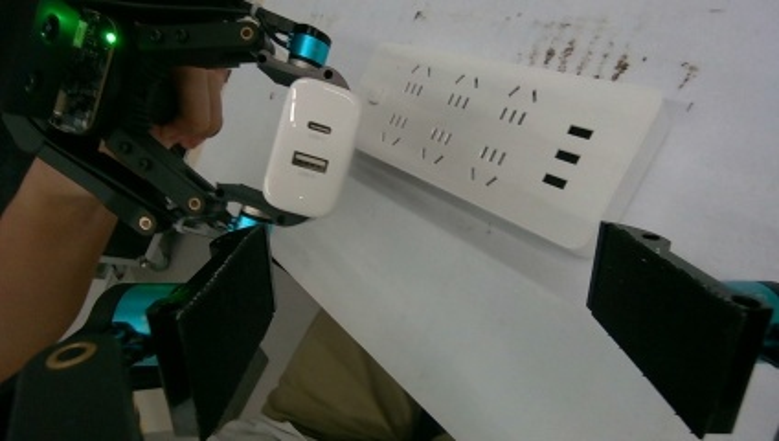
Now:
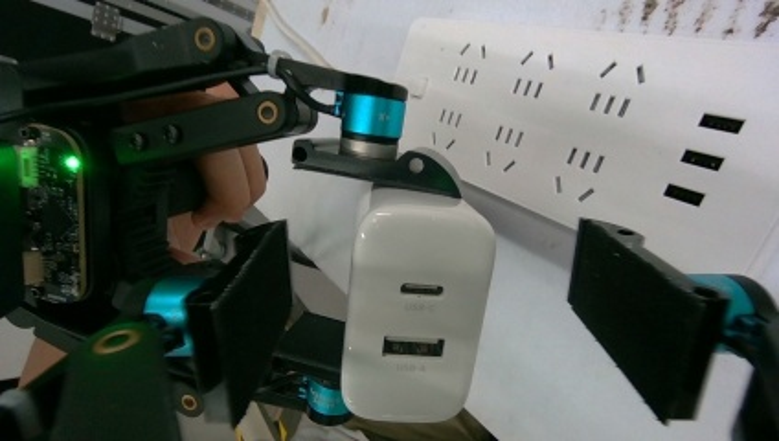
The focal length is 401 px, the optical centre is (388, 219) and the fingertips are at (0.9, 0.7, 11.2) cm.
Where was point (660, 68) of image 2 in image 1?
[548, 93]
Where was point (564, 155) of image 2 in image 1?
[479, 151]
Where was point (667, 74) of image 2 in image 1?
[552, 97]
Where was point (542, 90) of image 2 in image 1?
[468, 103]
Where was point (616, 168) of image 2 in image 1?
[513, 161]
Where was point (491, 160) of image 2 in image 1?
[425, 155]
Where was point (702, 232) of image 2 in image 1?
[563, 207]
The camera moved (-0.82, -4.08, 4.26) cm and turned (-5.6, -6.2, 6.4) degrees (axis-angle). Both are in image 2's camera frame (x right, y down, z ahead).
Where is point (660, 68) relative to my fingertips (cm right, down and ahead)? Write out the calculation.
Match in image 1: (548, 93)
Lens distortion: small
Without the rotation = (548, 93) rotated by (5.6, 6.2, -6.4) degrees = (589, 19)
Parallax in x = 589 - 660 = -71 px
Pixels from centre = 589 - 388 = 201 px
Depth = (focal length * move right - pixels from centre * move ahead) / parallax = (401 * (-0.82) - 201 * 4.26) / (-71) = (-328.82 - 856.26) / (-71) = -1185.08 / (-71) = 16.7 cm
Right of the camera = (x - centre x) * depth / focal length = (660 - 388) * 16.7 / 401 = 11.3 cm
Down from the camera = (y - centre y) * depth / focal length = (68 - 219) * 16.7 / 401 = -6.3 cm
Offset = (right, down, depth) - fingertips = (11.3, -6.3, 16.7) - (0.9, 0.7, 11.2) = (10.4, -7.0, 5.5) cm
If I closed now, would that point be between the fingertips? no
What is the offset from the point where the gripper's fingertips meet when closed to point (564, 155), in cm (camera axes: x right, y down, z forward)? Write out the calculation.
Match in image 1: (479, 151)
Lens distortion: small
Without the rotation = (479, 151) rotated by (5.6, 6.2, -6.4) degrees = (518, 94)
Parallax in y = 94 - 155 = -61 px
Pixels from centre = 94 - 219 = -125 px
Depth = (focal length * move down - pixels from centre * move ahead) / parallax = (401 * (-4.08) - (-125) * 4.26) / (-61) = (-1636.08 - (-532.5)) / (-61) = -1103.58 / (-61) = 18.1 cm
Right of the camera = (x - centre x) * depth / focal length = (564 - 388) * 18.1 / 401 = 7.9 cm
Down from the camera = (y - centre y) * depth / focal length = (155 - 219) * 18.1 / 401 = -2.9 cm
Offset = (right, down, depth) - fingertips = (7.9, -2.9, 18.1) - (0.9, 0.7, 11.2) = (7.0, -3.6, 6.9) cm
If I closed now, would that point be between the fingertips? no
